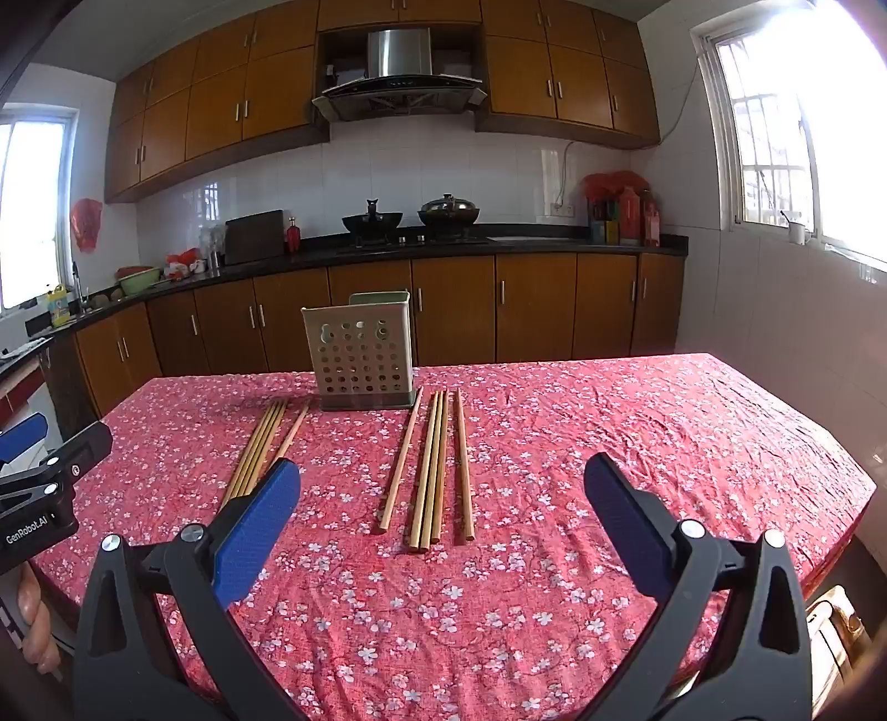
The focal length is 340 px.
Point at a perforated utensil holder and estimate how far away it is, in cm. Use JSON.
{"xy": [361, 356], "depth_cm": 42.9}
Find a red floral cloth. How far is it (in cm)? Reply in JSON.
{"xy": [519, 622], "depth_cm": 17.8}
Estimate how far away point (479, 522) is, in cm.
27.0
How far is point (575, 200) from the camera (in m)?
1.982
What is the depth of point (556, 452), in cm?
35.1
